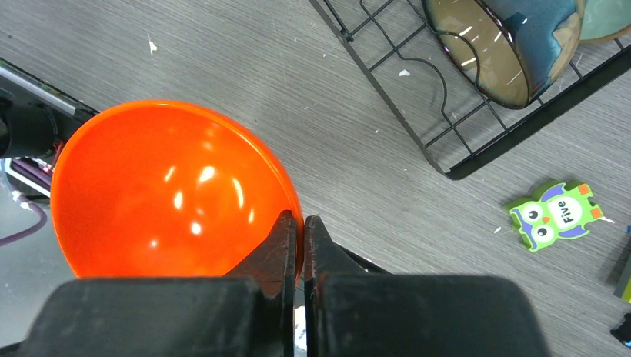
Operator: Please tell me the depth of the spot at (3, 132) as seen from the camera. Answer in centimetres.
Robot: about 33.1cm
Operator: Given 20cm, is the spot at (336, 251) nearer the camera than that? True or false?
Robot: true
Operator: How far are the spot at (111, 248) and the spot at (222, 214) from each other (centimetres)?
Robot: about 5.7cm
